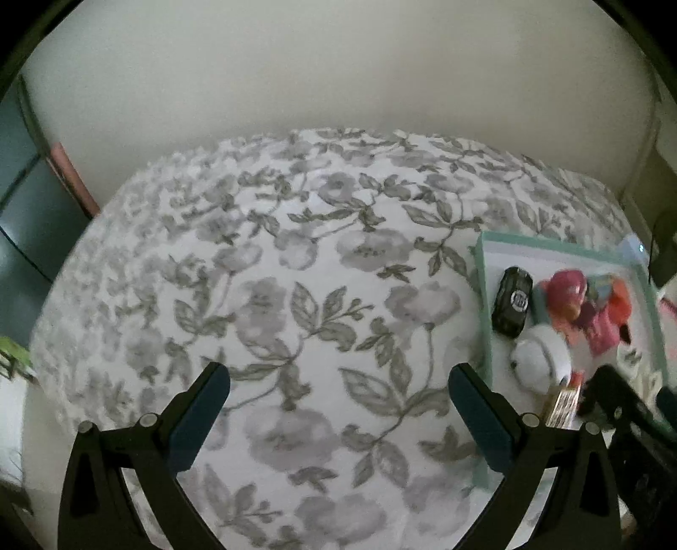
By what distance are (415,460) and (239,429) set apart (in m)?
0.15

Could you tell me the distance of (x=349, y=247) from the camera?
27.3 cm

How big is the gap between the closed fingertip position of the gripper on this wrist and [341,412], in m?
0.09

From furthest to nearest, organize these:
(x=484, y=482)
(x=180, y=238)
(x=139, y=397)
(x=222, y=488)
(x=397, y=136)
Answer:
(x=397, y=136), (x=180, y=238), (x=139, y=397), (x=222, y=488), (x=484, y=482)

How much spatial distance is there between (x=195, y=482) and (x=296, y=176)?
40.4cm

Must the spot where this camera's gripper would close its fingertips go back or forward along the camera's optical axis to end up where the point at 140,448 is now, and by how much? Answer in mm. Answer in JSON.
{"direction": "back", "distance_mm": 83}

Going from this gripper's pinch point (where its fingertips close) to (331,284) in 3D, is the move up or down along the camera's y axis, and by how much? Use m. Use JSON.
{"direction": "up", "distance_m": 0.040}

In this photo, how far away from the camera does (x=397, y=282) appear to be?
0.798 ft

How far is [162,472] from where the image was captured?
0.139 ft

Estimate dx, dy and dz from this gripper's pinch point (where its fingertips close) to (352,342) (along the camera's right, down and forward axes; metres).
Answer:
(0.013, 0.010, 0.089)

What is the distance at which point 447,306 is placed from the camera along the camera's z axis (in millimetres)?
223

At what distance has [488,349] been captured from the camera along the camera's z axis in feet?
0.58

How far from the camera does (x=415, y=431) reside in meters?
0.17

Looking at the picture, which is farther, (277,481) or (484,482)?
(277,481)

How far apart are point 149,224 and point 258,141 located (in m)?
0.28

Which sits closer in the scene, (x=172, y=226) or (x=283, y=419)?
(x=283, y=419)

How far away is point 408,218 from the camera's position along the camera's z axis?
0.28 metres

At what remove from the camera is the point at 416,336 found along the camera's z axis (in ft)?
0.70

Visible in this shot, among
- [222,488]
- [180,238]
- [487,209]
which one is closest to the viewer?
[222,488]

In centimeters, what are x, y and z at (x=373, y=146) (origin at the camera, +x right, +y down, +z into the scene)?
(6.0, -23.9, 38.0)

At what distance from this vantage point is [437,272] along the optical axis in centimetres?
24.3

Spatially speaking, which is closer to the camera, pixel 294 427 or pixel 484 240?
pixel 294 427

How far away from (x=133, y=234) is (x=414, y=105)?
589 mm

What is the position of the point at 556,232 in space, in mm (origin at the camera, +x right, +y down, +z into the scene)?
(284, -76, 242)

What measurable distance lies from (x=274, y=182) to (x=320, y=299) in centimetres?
21.9

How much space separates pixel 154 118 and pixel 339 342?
31.90 inches

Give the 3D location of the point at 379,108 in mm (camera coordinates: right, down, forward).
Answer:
(82, -351, 407)
